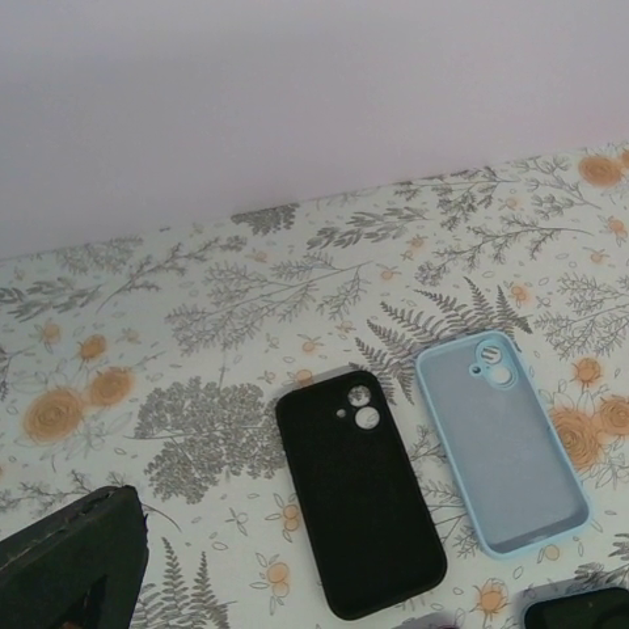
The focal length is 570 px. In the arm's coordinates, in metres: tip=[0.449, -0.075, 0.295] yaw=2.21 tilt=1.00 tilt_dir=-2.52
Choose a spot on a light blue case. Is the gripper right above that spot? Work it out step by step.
Light blue case: pixel (507, 459)
Going straight down, the gripper lands at: (399, 627)
Gap right in the picture ~ 0.074 m
Gap up in the picture ~ 0.101 m
Picture right, in the arm's axes = (cos(yaw), sin(yaw)) = (cos(2.21), sin(2.21)) = (-0.597, 0.803)
Picture up, in the arm's axes = (-sin(yaw), cos(yaw)) = (-0.803, -0.597)
Move = gap right * picture right + gap up * picture up = 0.074 * (-0.597, 0.803) + 0.101 * (-0.803, -0.597) = (-0.125, -0.001) m
Goal = tip + move = (0.449, -0.075) + (-0.125, -0.001) = (0.324, -0.076) m
Distance to move = sqrt((-0.125)**2 + (-0.001)**2) = 0.125 m
Lined up (within 0.02 m)? 0.125 >= 0.02, so no
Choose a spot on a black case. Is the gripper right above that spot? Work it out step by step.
Black case: pixel (364, 514)
Going straight down, the gripper lands at: (399, 627)
Gap right in the picture ~ -0.022 m
Gap up in the picture ~ 0.064 m
Picture right, in the arm's axes = (cos(yaw), sin(yaw)) = (cos(2.21), sin(2.21)) = (-0.597, 0.803)
Picture up, in the arm's axes = (-sin(yaw), cos(yaw)) = (-0.803, -0.597)
Move = gap right * picture right + gap up * picture up = -0.022 * (-0.597, 0.803) + 0.064 * (-0.803, -0.597) = (-0.038, -0.056) m
Goal = tip + move = (0.449, -0.075) + (-0.038, -0.056) = (0.411, -0.131) m
Distance to move = sqrt((-0.038)**2 + (-0.056)**2) = 0.068 m
Lined up (within 0.02 m)? 0.068 >= 0.02, so no
